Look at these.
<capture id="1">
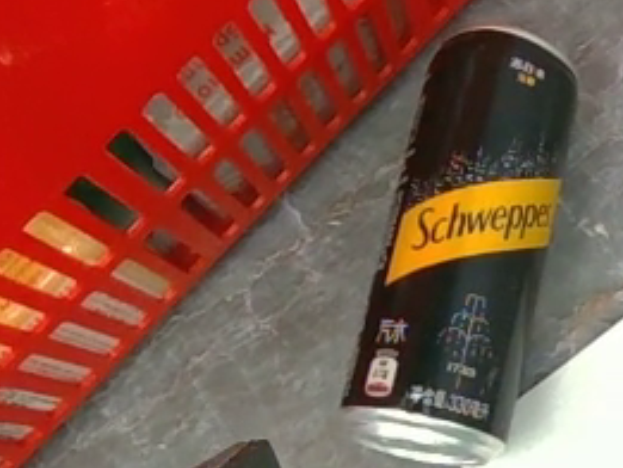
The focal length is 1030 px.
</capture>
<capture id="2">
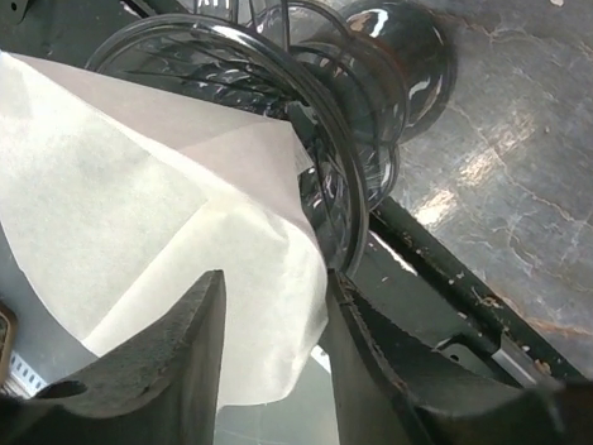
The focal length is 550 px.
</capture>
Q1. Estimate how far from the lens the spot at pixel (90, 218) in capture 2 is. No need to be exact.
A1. 16 centimetres

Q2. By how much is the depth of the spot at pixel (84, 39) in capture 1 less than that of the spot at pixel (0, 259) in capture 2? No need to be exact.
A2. 29 centimetres

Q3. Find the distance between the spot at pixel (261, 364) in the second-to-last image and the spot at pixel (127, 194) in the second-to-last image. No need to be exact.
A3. 9 centimetres

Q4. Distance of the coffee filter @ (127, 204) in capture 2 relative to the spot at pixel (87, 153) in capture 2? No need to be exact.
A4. 2 centimetres

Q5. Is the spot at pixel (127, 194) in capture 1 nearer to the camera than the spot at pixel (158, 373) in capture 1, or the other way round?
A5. the spot at pixel (127, 194) in capture 1

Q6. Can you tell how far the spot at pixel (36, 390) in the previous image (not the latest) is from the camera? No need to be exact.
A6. 39 centimetres

